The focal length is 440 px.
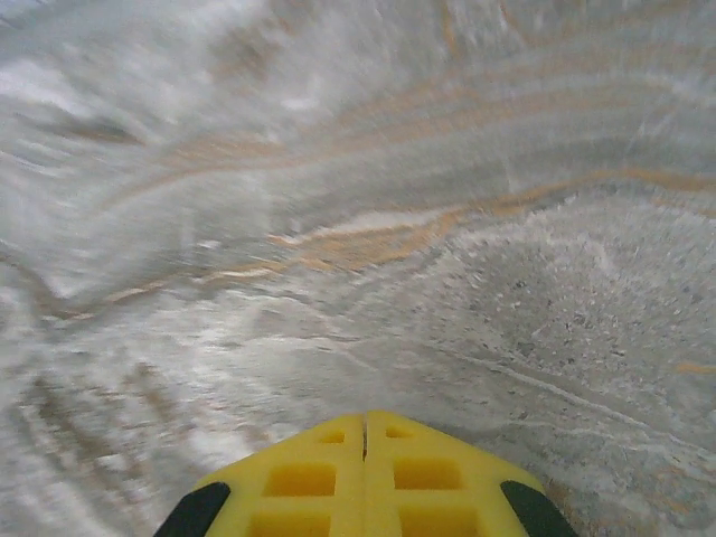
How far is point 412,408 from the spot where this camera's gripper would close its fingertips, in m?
0.073

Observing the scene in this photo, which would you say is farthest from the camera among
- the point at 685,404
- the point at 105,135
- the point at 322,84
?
the point at 105,135

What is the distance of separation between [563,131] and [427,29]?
62 mm

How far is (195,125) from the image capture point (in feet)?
0.629

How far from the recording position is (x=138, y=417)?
0.199 meters

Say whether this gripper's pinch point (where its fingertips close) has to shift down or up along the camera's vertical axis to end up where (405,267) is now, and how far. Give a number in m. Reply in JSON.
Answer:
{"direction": "up", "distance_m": 0.036}

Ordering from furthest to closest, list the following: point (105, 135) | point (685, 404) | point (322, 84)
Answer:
point (105, 135) → point (322, 84) → point (685, 404)

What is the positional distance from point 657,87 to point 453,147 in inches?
2.60

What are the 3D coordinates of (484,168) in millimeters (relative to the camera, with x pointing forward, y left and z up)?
(155, -45, 36)

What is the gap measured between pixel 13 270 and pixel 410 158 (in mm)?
211

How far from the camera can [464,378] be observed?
0.156m

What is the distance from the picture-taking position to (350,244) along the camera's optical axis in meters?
0.170

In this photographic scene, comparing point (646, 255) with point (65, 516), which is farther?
point (65, 516)

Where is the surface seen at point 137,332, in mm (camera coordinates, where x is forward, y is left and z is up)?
(200, 102, -29)

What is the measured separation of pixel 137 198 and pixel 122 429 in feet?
0.353

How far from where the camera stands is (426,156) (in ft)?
0.529

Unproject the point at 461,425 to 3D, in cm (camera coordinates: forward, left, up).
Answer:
(15.7, -3.7, -5.6)

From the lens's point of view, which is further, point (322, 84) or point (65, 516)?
point (65, 516)

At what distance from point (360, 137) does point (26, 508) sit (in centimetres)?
24.7

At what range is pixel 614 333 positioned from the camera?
14.2cm

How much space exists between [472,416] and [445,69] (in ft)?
0.414

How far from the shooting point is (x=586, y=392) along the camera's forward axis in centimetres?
14.5

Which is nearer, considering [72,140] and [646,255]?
[646,255]

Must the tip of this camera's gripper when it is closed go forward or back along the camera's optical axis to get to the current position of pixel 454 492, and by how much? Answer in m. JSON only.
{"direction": "back", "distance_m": 0.032}

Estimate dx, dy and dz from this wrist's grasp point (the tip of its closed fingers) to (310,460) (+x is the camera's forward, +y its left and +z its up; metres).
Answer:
(-0.022, 0.009, 0.004)

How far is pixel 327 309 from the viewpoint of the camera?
172 millimetres

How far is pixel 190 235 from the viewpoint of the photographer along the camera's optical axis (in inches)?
7.54
